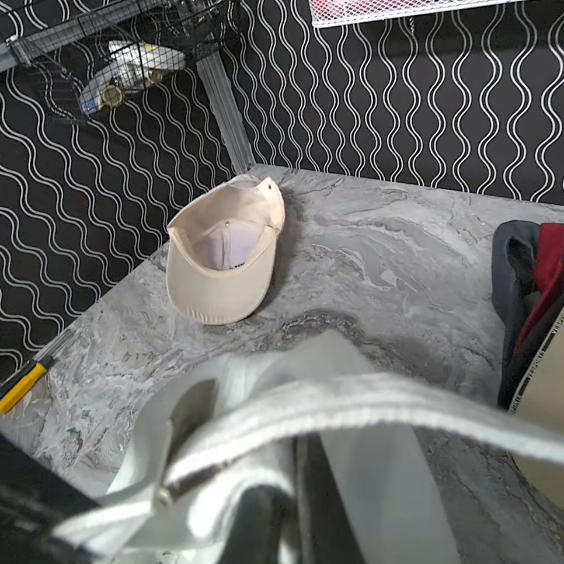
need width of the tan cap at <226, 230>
Approximately 17.6 centimeters
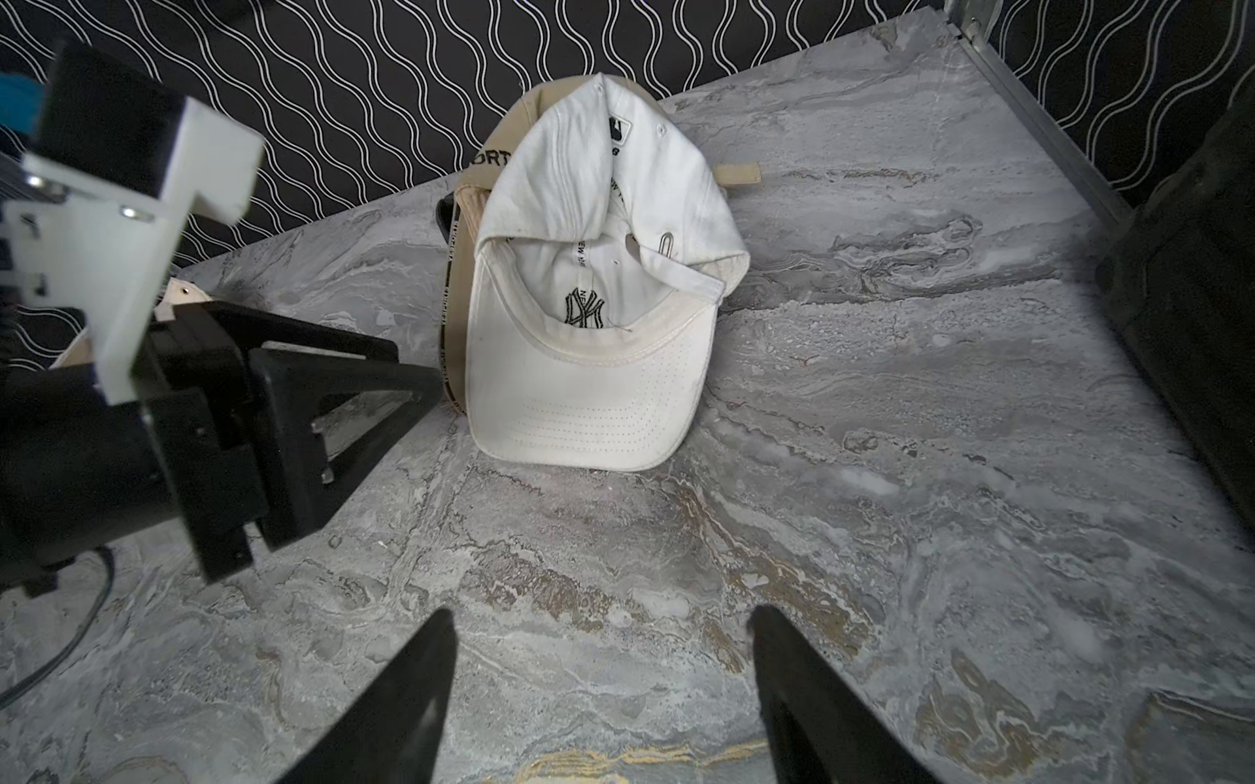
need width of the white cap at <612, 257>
Approximately 16.8 centimeters
